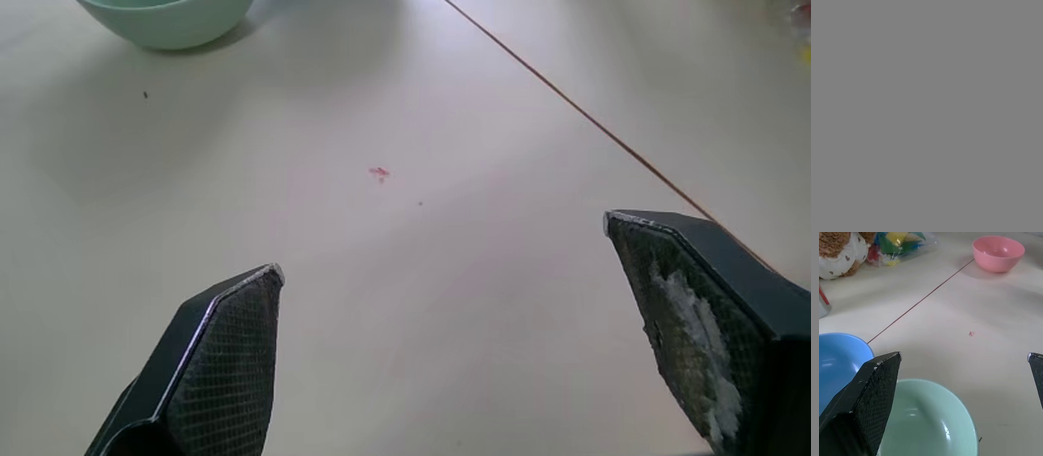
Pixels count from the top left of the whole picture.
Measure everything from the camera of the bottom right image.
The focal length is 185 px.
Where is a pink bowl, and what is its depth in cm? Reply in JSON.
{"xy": [999, 252], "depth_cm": 46.5}
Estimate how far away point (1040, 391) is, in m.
0.090
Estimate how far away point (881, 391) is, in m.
0.075
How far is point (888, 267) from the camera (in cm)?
42.9
